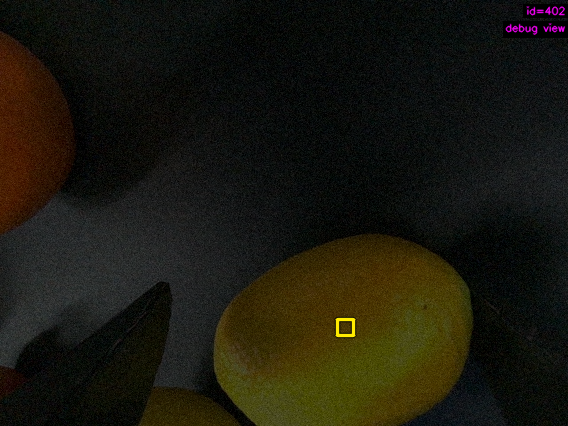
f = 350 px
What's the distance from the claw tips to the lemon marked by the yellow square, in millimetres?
About 19 millimetres.
